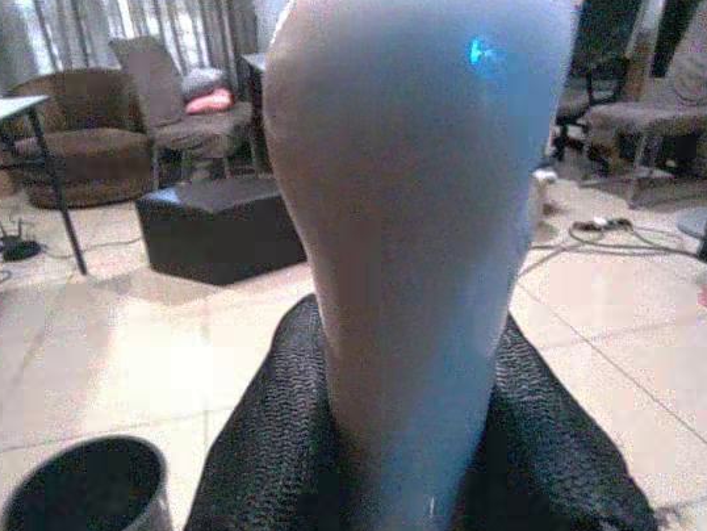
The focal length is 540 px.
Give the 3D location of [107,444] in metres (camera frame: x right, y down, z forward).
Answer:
(-0.390, 0.285, 0.832)

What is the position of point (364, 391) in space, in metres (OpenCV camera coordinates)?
(0.001, 0.013, 0.057)

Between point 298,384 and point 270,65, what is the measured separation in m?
0.036

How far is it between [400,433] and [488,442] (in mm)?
12

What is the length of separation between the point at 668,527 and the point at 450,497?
3.552ft

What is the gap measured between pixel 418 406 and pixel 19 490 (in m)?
0.902

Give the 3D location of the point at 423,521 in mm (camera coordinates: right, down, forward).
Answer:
(9, 31, 65)

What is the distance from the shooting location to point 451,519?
0.067m

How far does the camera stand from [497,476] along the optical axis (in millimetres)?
60

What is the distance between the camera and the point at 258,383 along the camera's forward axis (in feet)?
0.214

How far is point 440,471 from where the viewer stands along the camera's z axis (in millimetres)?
61

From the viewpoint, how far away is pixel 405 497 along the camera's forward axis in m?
0.062

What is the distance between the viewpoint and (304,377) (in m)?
0.063

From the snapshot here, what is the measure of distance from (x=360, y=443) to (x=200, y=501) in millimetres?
18

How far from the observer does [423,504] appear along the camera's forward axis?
0.063m

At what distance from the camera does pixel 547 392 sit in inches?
2.50

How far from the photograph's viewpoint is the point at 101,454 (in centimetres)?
83.2
